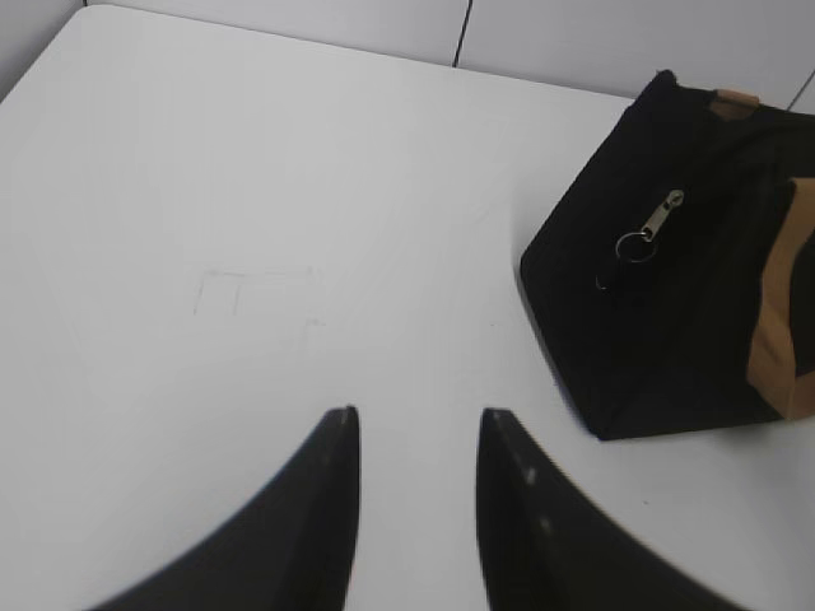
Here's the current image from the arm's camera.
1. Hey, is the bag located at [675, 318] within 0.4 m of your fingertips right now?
yep
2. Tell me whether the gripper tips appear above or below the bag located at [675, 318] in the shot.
below
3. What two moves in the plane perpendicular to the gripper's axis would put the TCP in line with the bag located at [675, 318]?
right 0.144 m / down 0.067 m
